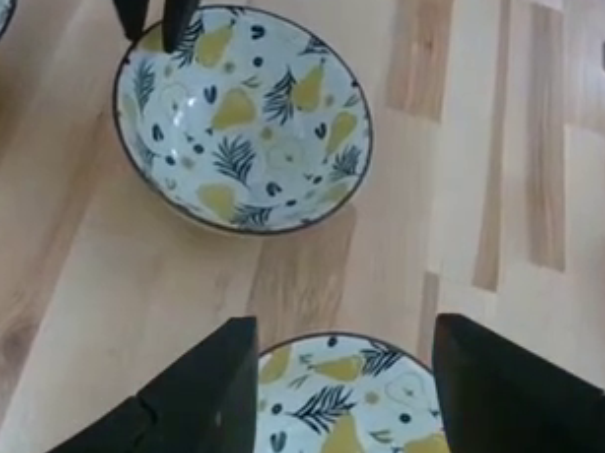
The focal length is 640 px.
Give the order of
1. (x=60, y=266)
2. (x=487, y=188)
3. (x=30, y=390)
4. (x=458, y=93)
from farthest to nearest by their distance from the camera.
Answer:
1. (x=458, y=93)
2. (x=487, y=188)
3. (x=60, y=266)
4. (x=30, y=390)

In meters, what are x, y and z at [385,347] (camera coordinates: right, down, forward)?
(0.034, 0.050, 0.262)

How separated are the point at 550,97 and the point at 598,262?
120 millimetres

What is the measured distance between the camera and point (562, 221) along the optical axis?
1.289ft

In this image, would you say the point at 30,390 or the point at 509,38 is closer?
the point at 30,390

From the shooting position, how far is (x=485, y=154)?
397 millimetres

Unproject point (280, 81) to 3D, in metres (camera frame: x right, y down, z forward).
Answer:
(-0.011, -0.075, 0.331)

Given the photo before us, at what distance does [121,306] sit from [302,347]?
0.303 feet

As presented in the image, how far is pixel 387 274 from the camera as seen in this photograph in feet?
1.117

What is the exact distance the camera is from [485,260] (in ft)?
1.192

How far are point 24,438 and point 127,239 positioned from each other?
9.9 centimetres

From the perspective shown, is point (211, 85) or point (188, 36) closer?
point (188, 36)

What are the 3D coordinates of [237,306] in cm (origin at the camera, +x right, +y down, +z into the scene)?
(-3.2, 3.9, 30.8)

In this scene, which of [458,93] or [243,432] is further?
[458,93]

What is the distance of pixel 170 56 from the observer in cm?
30.8

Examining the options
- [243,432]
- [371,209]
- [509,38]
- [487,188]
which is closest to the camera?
[243,432]

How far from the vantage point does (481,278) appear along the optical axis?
14.06 inches

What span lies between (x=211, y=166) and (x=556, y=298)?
0.209 meters

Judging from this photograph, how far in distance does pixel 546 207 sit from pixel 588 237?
0.103 ft

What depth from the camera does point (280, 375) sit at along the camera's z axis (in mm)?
258

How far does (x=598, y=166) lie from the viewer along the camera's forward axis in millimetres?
422

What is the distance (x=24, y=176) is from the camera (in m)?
0.304

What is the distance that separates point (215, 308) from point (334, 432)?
0.261 feet
